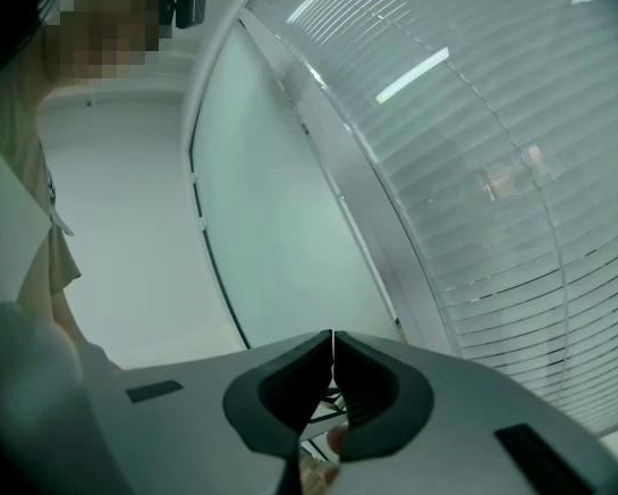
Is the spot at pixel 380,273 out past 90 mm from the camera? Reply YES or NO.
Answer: YES
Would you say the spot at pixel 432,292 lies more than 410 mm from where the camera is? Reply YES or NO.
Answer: NO
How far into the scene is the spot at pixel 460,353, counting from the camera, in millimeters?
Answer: About 152 mm
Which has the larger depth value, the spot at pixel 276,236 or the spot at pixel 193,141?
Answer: The spot at pixel 193,141
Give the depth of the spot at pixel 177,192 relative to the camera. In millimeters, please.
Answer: About 882 mm
